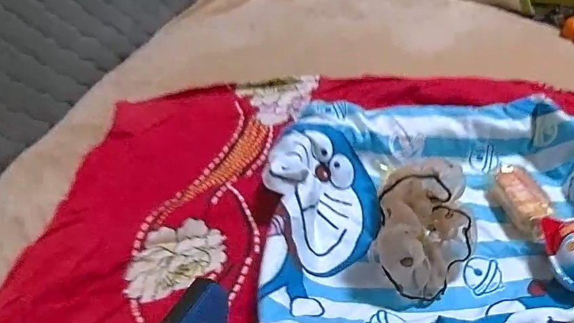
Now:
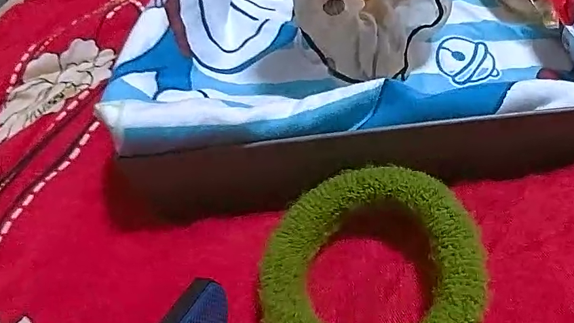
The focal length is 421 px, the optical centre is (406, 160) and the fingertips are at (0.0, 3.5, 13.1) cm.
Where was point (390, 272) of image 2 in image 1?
out of view
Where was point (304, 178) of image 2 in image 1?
out of view
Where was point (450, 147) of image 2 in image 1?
out of view
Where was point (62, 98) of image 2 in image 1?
[189, 272]
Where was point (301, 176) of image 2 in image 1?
out of view
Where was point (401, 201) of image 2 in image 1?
out of view
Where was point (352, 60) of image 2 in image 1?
[412, 283]
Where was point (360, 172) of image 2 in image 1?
out of view
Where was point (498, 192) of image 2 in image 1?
out of view
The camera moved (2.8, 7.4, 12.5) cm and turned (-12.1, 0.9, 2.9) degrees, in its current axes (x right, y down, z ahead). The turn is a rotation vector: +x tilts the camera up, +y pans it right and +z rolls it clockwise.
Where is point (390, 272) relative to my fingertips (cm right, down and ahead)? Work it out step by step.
In image 1: out of view, so can't triangulate
Depth ≈ 13.8 cm
Right of the camera = (x - centre x) * depth / focal length = (390 - 406) * 13.8 / 421 = -0.5 cm
Down from the camera = (y - centre y) * depth / focal length = (272 - 160) * 13.8 / 421 = 3.7 cm
Offset = (right, down, depth) - fingertips = (-0.5, 3.7, 13.8) - (0.0, 3.5, 13.1) = (-0.5, 0.2, 0.7) cm
Would closing now pinch that exact spot? maybe
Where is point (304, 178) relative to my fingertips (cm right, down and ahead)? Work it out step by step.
In image 1: out of view, so can't triangulate
Depth ≈ 15.0 cm
Right of the camera = (x - centre x) * depth / focal length = (304 - 406) * 15.0 / 421 = -3.6 cm
Down from the camera = (y - centre y) * depth / focal length = (178 - 160) * 15.0 / 421 = 0.6 cm
Offset = (right, down, depth) - fingertips = (-3.6, 0.6, 15.0) - (0.0, 3.5, 13.1) = (-3.6, -2.9, 1.9) cm
Would closing now pinch that exact spot? no
